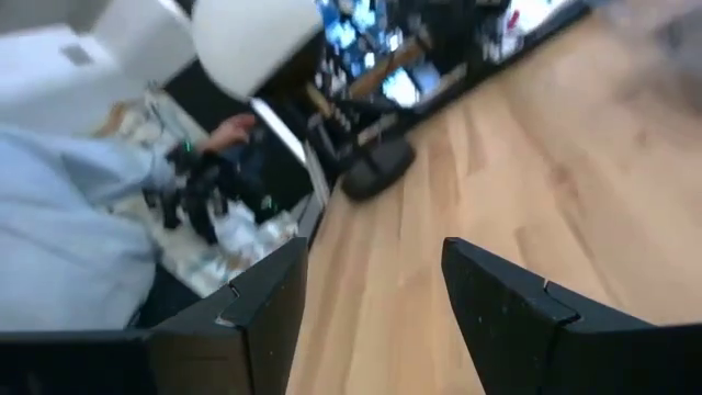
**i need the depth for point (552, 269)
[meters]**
0.28

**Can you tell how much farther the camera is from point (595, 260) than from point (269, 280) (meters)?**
0.18

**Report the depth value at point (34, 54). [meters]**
2.87

